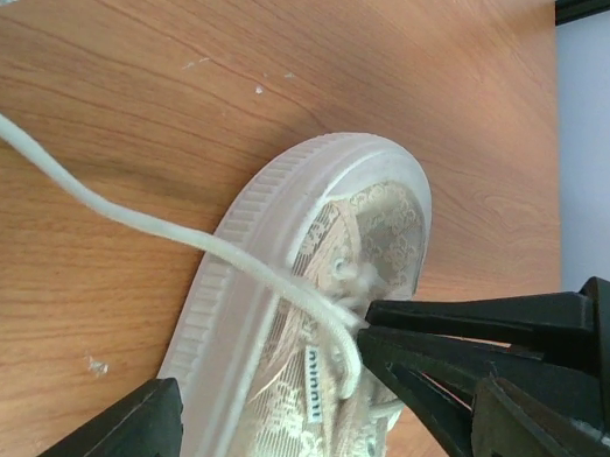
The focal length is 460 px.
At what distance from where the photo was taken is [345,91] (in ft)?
0.888

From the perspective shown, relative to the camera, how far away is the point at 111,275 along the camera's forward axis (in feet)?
0.528

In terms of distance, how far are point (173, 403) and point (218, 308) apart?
80 millimetres

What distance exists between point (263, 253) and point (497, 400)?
111 millimetres

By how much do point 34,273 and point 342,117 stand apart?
0.181m

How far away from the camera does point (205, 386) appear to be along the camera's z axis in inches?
6.05

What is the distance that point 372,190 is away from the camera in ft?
0.650

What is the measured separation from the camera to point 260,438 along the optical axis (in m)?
0.135

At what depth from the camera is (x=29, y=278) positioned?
0.142 metres

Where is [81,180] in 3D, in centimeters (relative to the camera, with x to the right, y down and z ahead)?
(-7.5, -1.6, 15.6)

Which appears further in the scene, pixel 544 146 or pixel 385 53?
pixel 544 146

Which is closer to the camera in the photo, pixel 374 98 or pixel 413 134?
pixel 374 98

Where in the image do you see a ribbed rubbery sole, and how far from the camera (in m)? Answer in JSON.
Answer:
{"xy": [218, 299], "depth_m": 0.171}

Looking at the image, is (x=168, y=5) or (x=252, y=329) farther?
(x=168, y=5)

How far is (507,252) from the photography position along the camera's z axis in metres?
0.468

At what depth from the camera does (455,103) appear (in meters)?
0.388

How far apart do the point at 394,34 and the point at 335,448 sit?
0.898 feet

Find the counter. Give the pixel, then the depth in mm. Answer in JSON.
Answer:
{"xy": [188, 77], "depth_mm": 190}

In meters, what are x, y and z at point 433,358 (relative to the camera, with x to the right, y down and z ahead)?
(0.042, 0.043, 0.147)
